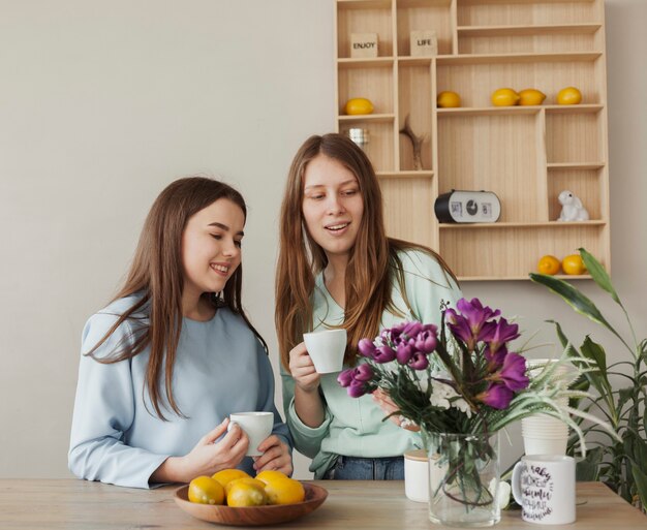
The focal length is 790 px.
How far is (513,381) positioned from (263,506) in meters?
0.40

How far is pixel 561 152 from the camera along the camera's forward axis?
3.38 metres

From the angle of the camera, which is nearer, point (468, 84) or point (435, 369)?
point (435, 369)

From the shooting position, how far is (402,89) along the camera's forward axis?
3.38 m

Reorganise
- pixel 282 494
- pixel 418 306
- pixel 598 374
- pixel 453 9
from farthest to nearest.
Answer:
pixel 453 9
pixel 598 374
pixel 418 306
pixel 282 494

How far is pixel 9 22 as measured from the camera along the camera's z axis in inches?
135

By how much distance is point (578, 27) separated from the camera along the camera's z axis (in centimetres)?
326

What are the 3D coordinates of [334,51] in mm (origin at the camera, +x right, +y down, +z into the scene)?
(46, -917, 3373)

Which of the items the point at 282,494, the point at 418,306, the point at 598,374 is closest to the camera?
the point at 282,494

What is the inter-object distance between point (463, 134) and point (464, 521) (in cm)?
246

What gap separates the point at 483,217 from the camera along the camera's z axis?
10.7 feet

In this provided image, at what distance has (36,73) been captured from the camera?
3416mm

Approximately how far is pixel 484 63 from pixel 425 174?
564 millimetres

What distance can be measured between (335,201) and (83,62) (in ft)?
6.99

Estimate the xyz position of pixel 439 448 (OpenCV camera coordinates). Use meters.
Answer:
(0.17, 0.26, 1.13)

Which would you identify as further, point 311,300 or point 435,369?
point 311,300

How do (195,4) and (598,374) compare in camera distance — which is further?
(195,4)

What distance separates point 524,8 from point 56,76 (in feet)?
6.68

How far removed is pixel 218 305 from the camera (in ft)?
6.06

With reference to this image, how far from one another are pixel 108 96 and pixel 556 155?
195cm

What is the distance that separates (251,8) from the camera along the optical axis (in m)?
3.43

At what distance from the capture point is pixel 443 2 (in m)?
3.32

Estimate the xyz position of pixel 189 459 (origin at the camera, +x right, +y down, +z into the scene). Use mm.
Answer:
(-241, 349, 1415)
